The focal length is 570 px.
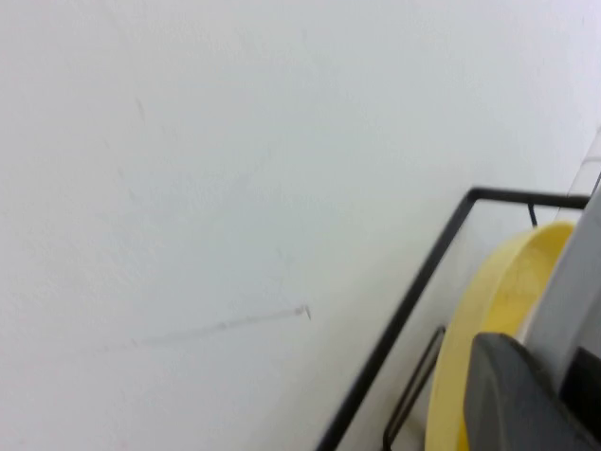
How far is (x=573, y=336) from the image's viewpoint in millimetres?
100

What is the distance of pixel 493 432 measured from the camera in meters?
0.09

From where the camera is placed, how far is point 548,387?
0.09 meters

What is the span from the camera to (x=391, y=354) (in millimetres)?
349

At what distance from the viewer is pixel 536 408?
8.4cm

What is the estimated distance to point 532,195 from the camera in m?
0.38

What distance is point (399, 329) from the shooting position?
0.35 m

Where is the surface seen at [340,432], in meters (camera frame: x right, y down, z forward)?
(0.022, 0.115, 0.320)

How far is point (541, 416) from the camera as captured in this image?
8.2cm

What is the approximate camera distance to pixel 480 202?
1.339ft
